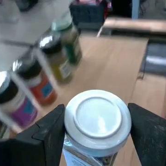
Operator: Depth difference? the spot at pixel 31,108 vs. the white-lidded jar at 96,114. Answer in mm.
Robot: 170 millimetres
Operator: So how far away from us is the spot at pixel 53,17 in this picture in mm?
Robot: 3001 millimetres
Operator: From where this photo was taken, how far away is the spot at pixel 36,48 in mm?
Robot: 287 millimetres
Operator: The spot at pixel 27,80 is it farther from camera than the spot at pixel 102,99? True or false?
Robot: True
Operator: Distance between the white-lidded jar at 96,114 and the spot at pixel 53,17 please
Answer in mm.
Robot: 3257 millimetres
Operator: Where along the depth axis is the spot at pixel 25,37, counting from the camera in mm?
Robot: 2654 millimetres
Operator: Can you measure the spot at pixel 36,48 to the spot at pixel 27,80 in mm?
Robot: 69 millimetres
